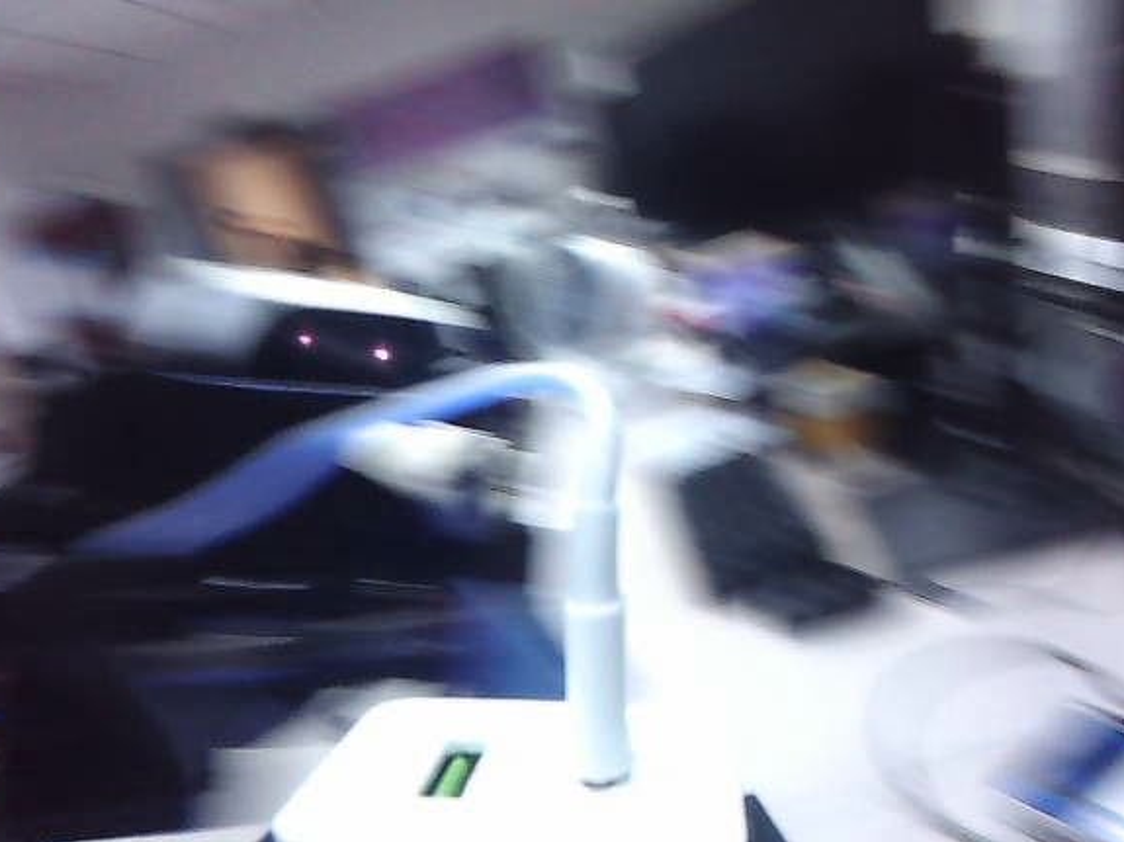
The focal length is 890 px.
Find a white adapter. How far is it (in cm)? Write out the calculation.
Location: (446, 821)
Endpoints: (276, 817), (743, 817)
Size in pixels = 743 - 276 = 467 px
Physical size ≈ 4.4 cm
Distance from the camera = focal length × physical size / size in pixels = 890 × 4.4 / 467 = 8.4 cm
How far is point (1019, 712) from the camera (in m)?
0.603
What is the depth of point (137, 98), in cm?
386.2
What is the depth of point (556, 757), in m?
0.092
